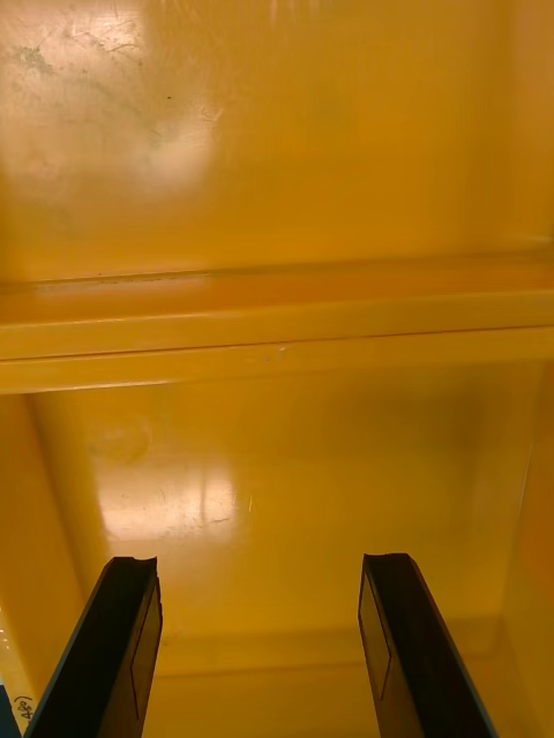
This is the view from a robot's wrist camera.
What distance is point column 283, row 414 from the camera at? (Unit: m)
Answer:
The depth is 0.268 metres.
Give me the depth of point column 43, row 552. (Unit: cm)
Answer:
It's roughly 27.3 centimetres from the lens.
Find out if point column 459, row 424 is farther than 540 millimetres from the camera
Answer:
No.
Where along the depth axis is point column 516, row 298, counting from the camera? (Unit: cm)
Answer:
I'd estimate 18.0 centimetres.
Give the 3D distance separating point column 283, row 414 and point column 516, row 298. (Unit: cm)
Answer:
I'd say 13.8 centimetres.
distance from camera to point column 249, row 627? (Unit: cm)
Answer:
Approximately 32.9 centimetres.
